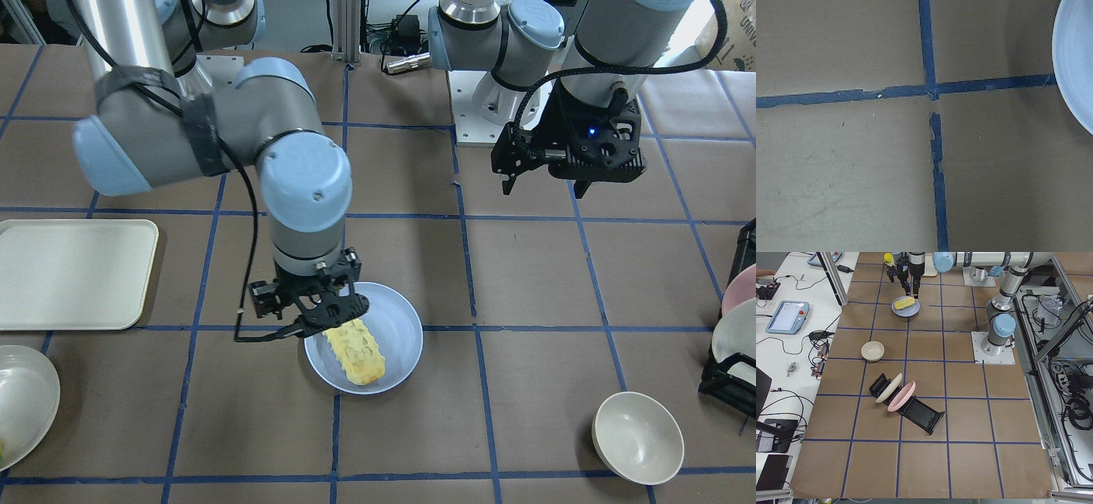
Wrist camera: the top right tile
- Depth to the spot at (780, 14), please.
[1] 0.435 metres [2] 0.063 metres [3] 0.229 metres [4] 0.121 metres
- [1]
- For this image, determine the depth of the spot at (760, 190).
[1] 0.450 metres [2] 0.216 metres
- [1]
- please estimate depth for the spot at (940, 211)
[1] 0.108 metres [2] 0.223 metres [3] 0.943 metres [4] 0.458 metres
- [4]
- Estimate the camera's range to the spot at (925, 202).
[1] 0.287 metres [2] 0.457 metres
- [2]
